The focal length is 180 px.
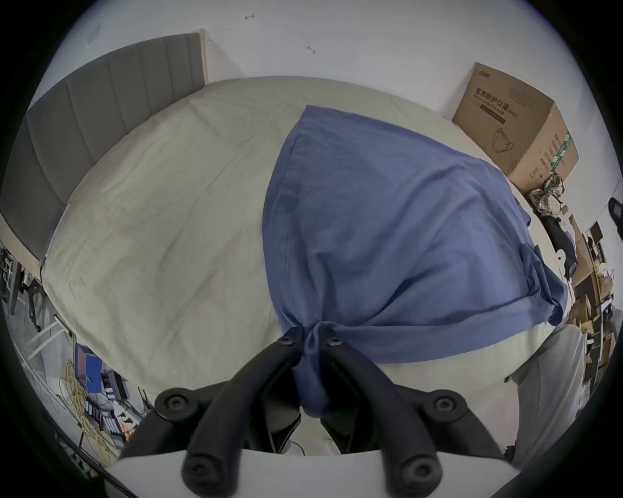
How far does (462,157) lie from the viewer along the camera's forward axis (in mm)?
310

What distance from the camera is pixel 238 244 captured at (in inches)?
5.93

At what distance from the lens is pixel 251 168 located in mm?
206

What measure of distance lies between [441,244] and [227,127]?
384mm

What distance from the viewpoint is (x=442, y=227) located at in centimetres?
18.3

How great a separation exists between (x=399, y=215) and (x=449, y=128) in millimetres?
807

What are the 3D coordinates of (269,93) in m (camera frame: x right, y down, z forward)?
(-0.130, -0.475, 0.416)

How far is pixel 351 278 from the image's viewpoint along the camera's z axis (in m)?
0.145

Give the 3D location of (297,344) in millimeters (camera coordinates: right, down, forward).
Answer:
(-7, 48, 85)

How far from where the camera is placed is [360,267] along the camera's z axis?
0.150 metres

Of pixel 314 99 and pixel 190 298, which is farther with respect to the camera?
pixel 314 99

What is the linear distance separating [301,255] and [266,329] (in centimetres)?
6.2

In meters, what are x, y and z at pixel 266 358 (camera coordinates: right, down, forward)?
(-0.021, 0.050, 0.073)

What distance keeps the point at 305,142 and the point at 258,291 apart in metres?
0.225

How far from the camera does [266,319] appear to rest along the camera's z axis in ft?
0.406

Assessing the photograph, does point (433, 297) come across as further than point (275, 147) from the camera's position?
No

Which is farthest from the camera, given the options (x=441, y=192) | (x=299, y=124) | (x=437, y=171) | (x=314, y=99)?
(x=314, y=99)

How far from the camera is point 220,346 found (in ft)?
0.358

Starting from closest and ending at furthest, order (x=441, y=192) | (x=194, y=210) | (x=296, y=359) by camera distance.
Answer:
(x=296, y=359) < (x=194, y=210) < (x=441, y=192)

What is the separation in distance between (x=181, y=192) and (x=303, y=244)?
163mm

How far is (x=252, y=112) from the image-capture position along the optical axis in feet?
1.022

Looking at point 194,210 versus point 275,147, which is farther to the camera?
point 275,147

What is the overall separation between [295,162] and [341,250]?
132mm
